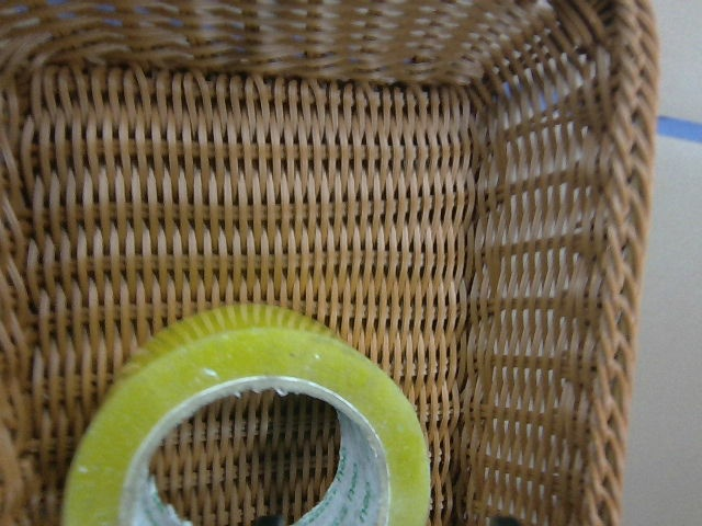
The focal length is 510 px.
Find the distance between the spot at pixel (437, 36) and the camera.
188 mm
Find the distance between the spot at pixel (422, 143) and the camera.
213 mm
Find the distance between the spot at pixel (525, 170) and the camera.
205 mm
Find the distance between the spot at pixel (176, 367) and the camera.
159 mm
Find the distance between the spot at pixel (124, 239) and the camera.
187 mm
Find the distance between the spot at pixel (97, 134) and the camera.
183 mm
